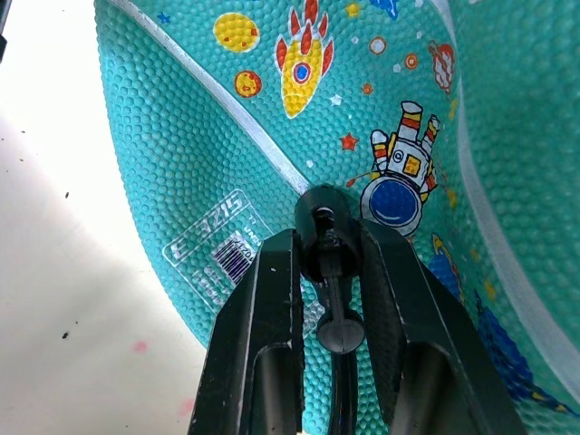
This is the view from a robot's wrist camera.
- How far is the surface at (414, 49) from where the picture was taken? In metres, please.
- about 0.102 metres
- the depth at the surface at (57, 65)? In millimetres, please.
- about 178 millimetres
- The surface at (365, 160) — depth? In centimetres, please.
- about 11.0 centimetres
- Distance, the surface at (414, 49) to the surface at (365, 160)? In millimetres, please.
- about 35 millimetres
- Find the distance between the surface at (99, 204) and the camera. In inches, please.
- about 6.9 inches
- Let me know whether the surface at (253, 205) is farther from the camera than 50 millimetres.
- yes
